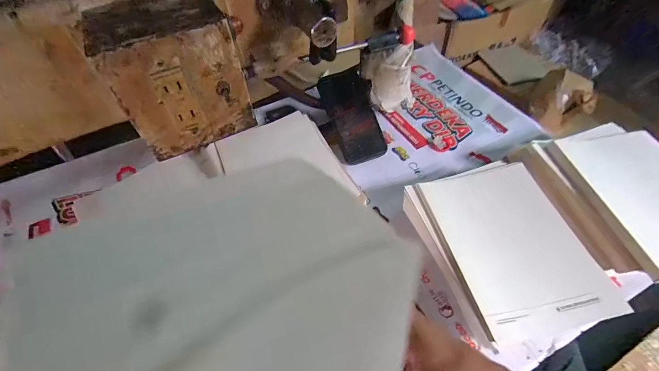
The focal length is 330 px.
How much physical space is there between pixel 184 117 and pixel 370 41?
1.024 ft

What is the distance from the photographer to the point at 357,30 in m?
0.487

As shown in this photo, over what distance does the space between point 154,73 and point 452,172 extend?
0.472 metres

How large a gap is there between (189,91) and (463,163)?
0.461 m

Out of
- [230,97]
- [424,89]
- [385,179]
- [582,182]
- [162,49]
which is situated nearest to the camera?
[162,49]

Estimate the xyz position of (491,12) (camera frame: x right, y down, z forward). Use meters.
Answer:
(0.856, -0.914, 1.735)

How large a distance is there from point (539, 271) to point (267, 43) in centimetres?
46.5

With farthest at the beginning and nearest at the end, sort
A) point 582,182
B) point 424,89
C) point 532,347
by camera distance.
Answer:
1. point 424,89
2. point 582,182
3. point 532,347

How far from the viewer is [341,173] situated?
1.658ft

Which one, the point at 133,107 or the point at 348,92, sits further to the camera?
the point at 348,92

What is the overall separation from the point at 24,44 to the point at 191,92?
6.59 inches

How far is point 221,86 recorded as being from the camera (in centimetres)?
34.1

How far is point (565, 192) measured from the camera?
464 millimetres

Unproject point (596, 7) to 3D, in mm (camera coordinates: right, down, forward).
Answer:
(1276, -850, 1571)

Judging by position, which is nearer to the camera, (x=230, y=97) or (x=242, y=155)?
(x=230, y=97)

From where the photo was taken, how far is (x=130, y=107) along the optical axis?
319 mm

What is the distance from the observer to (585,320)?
1.281 ft

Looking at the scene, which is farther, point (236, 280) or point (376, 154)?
point (376, 154)

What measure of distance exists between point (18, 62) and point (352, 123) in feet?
1.460

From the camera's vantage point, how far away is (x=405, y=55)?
0.547m

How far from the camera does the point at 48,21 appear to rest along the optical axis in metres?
0.325

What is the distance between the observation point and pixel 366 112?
603mm

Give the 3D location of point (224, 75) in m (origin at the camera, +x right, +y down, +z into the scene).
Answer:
(-0.107, -0.112, 0.335)
